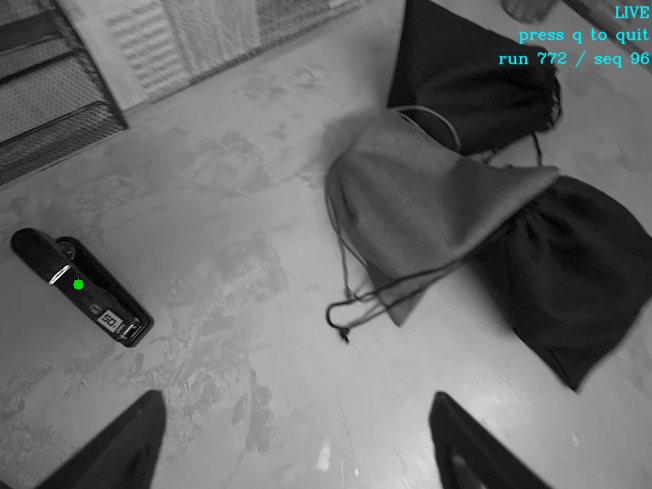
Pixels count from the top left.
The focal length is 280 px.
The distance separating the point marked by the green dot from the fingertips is 11.1 inches.
